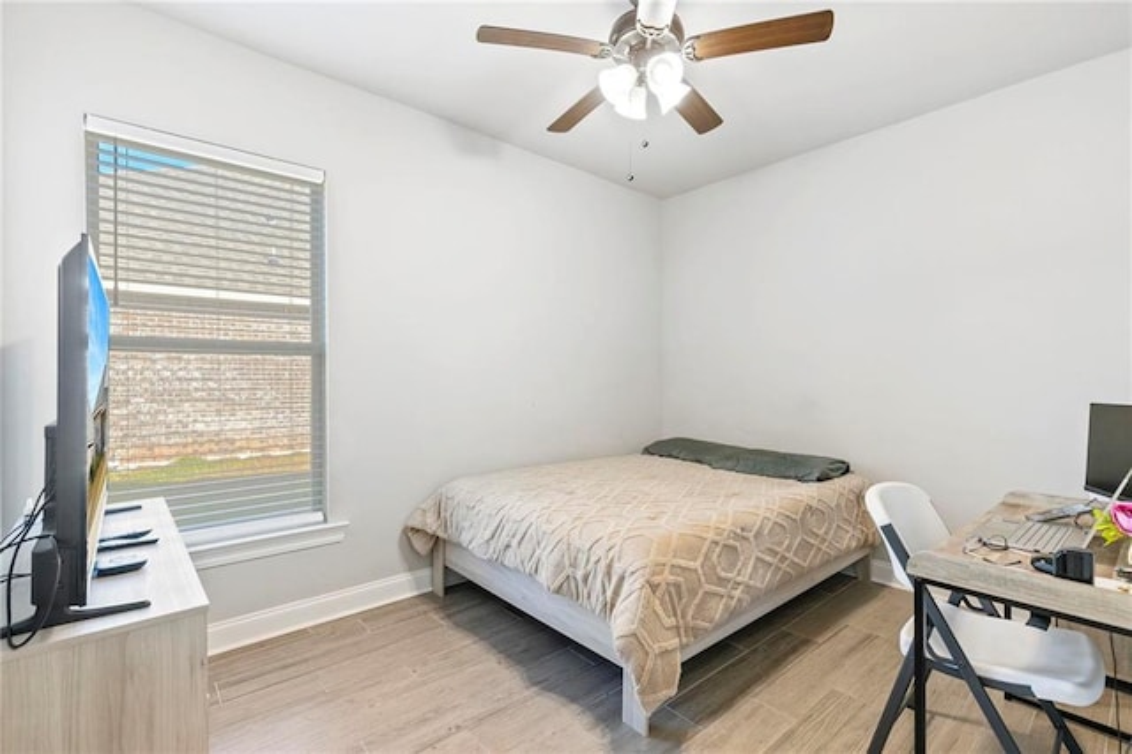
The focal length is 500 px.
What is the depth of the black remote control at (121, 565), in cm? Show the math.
Opposite edges: (94, 569), (147, 563)
Actual size across the view ≈ 13.8 cm
Apparent size = √((147 - 94)² + (569 - 563)²) = 53 px
Distance from the camera = focal length × actual size / apparent size = 500 × 13.8 / 53 = 130.2 cm
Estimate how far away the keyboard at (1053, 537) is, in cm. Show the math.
Opposite edges: (1006, 537), (1088, 540)
Actual size across the view ≈ 24.8 cm
Apparent size = √((1088 - 1006)² + (540 - 537)²) = 82 px
Distance from the camera = focal length × actual size / apparent size = 500 × 24.8 / 82 = 151.2 cm
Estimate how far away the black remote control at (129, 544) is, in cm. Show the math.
Opposite edges: (98, 548), (158, 538)
Actual size across the view ≈ 17.8 cm
Apparent size = √((158 - 98)² + (548 - 538)²) = 61 px
Distance from the camera = focal length × actual size / apparent size = 500 × 17.8 / 61 = 145.9 cm
